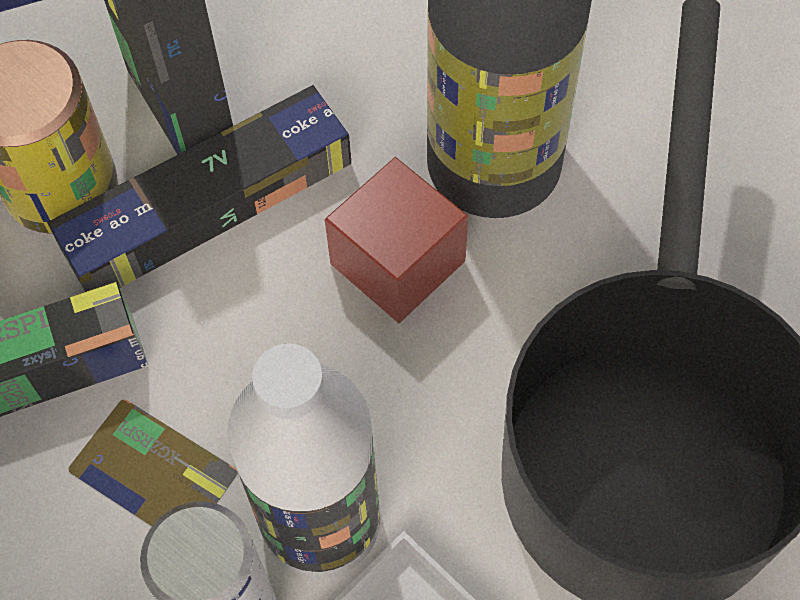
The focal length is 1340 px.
| the bottle located at (x=307, y=462) → the card located at (x=149, y=465) length | 206 mm |
| the can located at (x=47, y=136) range from camera | 761 mm |
| foreground pick, the box located at (x=202, y=191) vs the bottle located at (x=307, y=462) | the bottle |
| depth reading for the spot at (x=533, y=132) | 771 mm |
| depth reading for the card located at (x=149, y=465) | 785 mm |
| measured depth of the spot at (x=744, y=525) | 760 mm |
| the spot at (x=77, y=72) camera distance | 779 mm |
| shallower of the spot at (x=504, y=450) and the spot at (x=629, y=185) | the spot at (x=504, y=450) |
